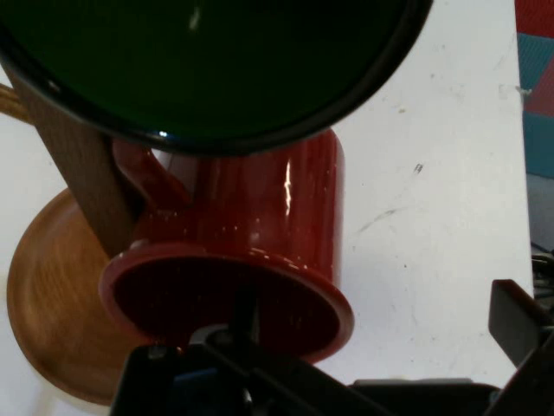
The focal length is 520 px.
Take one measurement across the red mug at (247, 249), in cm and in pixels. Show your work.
Actual size ≈ 8.6 cm
Opposite edges: (118, 256), (340, 245)
Apparent size = √((340 - 118)² + (256 - 245)²) = 222 px
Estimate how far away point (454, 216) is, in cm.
33.2
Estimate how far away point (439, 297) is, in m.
0.30
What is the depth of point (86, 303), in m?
0.29
